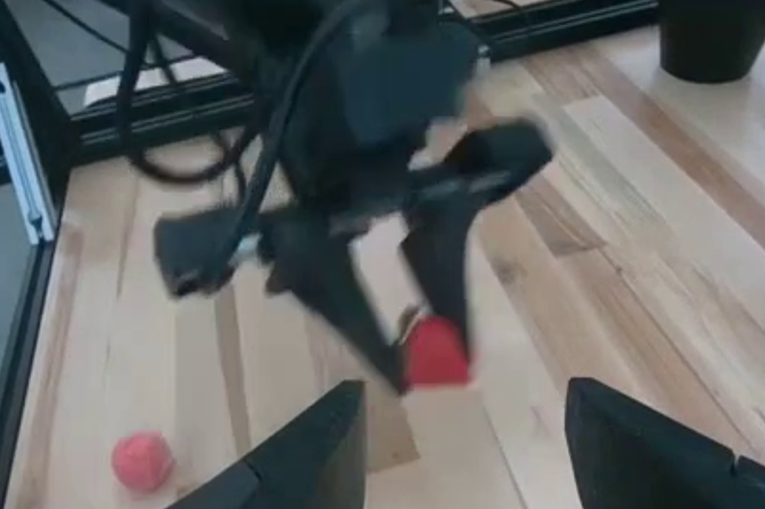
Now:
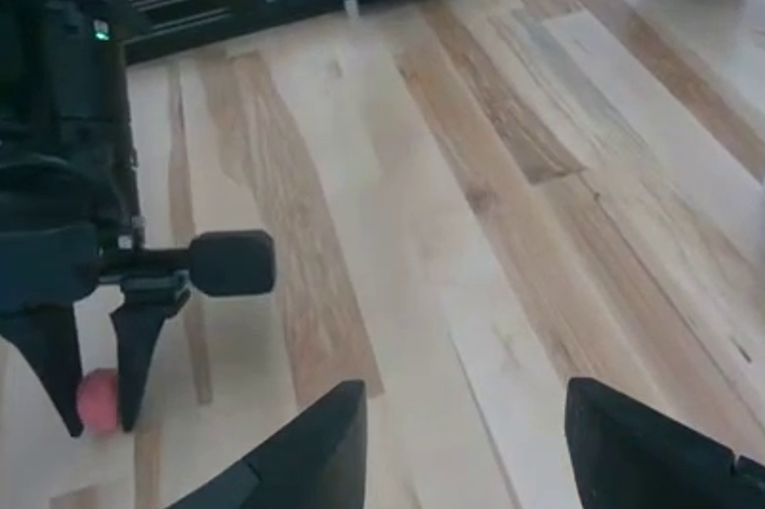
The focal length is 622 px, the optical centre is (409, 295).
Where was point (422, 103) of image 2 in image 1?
hidden
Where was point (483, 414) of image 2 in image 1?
[515, 480]
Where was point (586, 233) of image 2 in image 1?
[610, 305]
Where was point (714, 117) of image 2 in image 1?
[728, 196]
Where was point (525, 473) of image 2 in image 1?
out of view
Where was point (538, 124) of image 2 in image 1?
[561, 201]
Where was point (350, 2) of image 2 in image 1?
hidden
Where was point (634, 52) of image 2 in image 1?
[649, 135]
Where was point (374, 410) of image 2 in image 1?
[409, 474]
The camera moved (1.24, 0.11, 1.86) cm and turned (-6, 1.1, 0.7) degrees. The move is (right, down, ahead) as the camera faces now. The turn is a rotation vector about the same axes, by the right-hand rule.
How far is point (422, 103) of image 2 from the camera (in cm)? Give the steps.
In image 1: hidden, so can't triangulate
Estimated depth: about 47.7 cm
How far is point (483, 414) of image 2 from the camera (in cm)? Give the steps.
In image 1: (515, 480)
Lens distortion: small
Without the rotation = (515, 480) rotated by (6, -1.1, -0.7) degrees = (502, 409)
Shift in x = 502 - 483 = 19 px
Pixels from centre = 502 - 409 = 93 px
Depth = (focal length * move right - pixels from centre * move ahead) / shift = (622 * 1.24 - 93 * 1.86) / 19 = (771.28 - 172.98) / 19 = 598.3 / 19 = 31.5 cm
